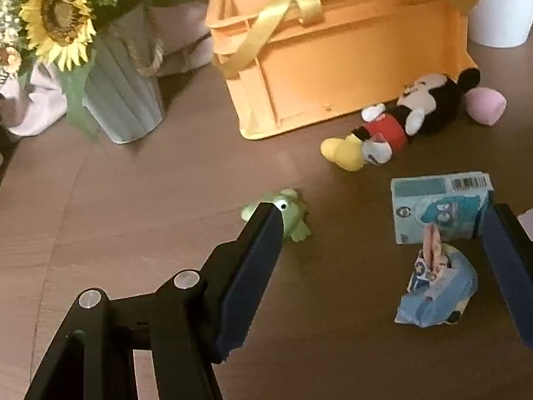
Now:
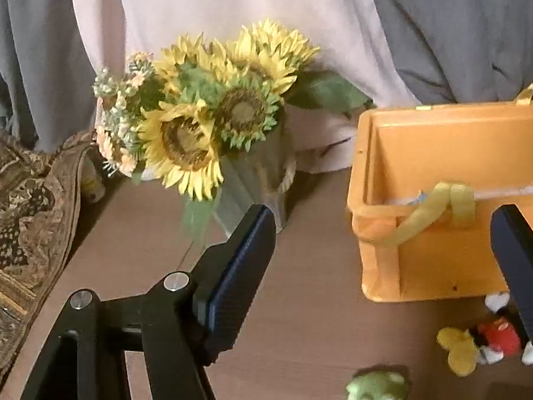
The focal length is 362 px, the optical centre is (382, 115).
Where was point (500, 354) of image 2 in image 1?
[387, 147]
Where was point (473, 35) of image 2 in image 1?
out of view
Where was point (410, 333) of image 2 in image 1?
[295, 159]
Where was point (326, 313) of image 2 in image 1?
[213, 167]
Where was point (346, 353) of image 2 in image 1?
[237, 194]
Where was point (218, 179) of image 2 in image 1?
[91, 34]
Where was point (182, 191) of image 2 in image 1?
[62, 66]
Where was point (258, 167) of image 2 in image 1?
[127, 42]
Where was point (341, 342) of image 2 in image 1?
[232, 186]
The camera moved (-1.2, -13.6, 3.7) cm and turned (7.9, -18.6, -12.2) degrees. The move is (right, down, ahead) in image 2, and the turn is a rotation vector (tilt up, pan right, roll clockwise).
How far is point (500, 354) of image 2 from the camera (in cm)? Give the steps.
Same point in image 1: (387, 147)
Lens distortion: too large to triangulate
Depth by eye ≈ 26.4 cm
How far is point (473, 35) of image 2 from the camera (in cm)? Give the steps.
Same point in image 1: out of view, so can't triangulate
Depth by eye ≈ 45.3 cm
